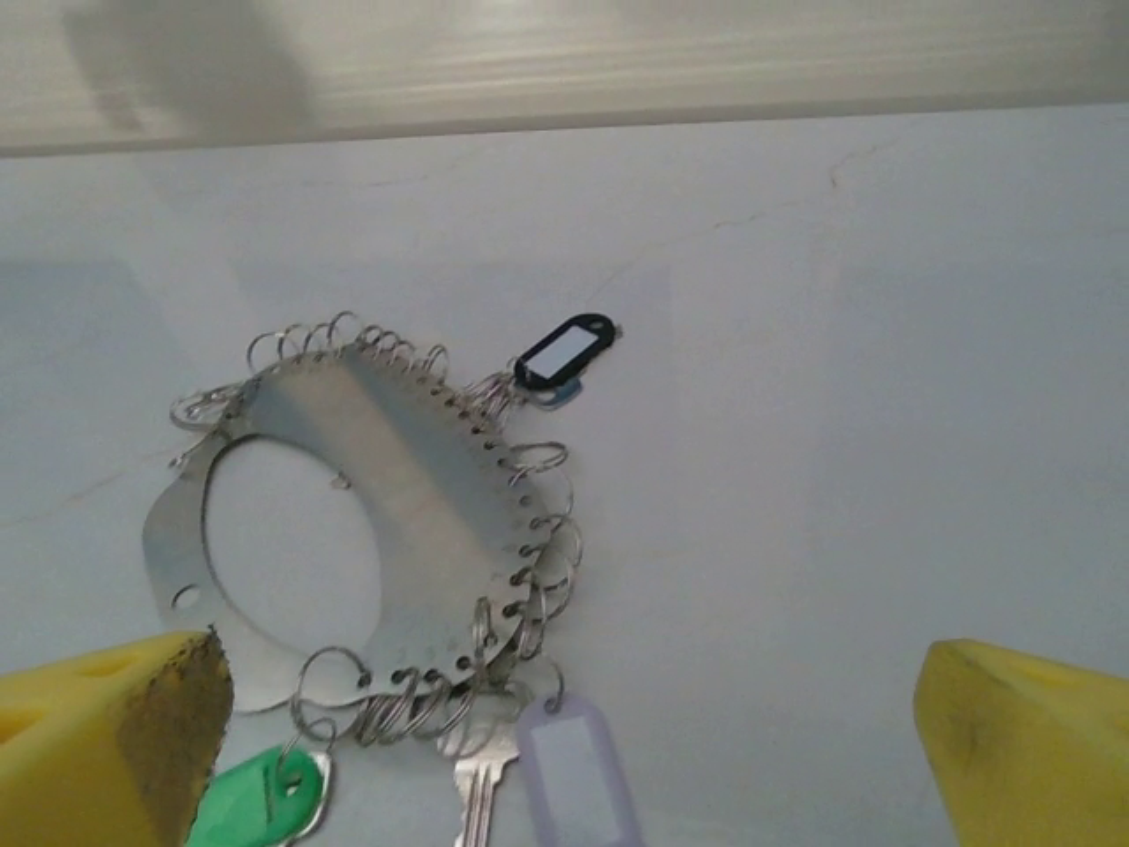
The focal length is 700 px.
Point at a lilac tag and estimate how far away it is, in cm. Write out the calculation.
Position in the image: (583, 807)
Edges: (529, 788), (619, 765)
Span in the image = sqrt((619 - 529)^2 + (788 - 765)^2) = 93 px
Physical span ≈ 2.2 cm
Distance = focal length * physical span / span in the image = 700 * 2.2 / 93 = 16.6 cm
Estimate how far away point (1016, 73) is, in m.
0.380
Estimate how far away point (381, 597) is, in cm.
20.6
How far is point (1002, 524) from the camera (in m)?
0.192
